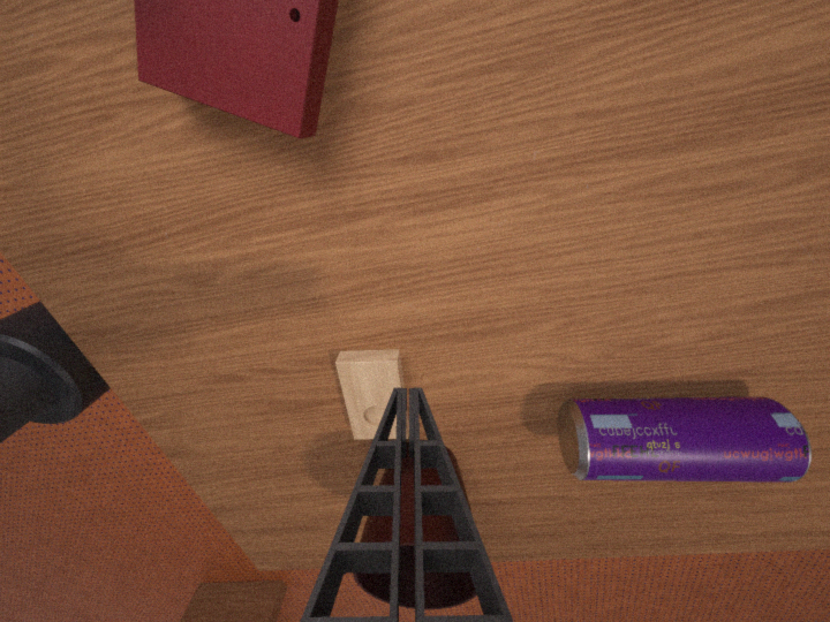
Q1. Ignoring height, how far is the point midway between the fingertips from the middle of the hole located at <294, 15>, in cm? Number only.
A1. 14.3

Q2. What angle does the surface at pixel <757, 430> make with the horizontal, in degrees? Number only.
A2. 59

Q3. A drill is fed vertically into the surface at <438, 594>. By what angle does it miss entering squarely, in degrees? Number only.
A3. 87

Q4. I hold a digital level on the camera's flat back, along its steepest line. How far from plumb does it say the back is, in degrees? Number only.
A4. 61

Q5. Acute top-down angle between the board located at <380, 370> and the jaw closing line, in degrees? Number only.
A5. 84

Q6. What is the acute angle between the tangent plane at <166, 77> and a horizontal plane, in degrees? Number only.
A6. 0

